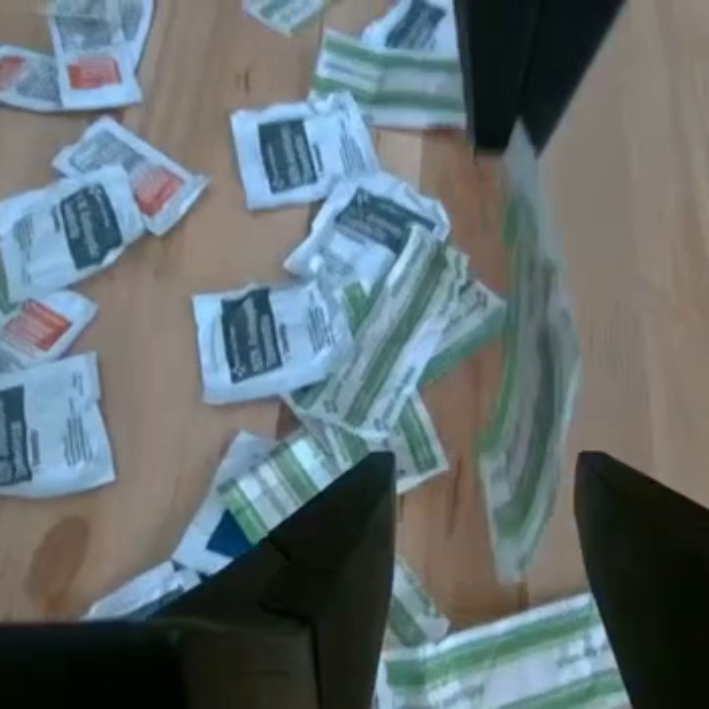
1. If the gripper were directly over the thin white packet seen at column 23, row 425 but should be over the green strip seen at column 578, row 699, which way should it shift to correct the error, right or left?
right
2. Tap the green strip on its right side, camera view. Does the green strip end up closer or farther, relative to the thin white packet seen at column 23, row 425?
closer
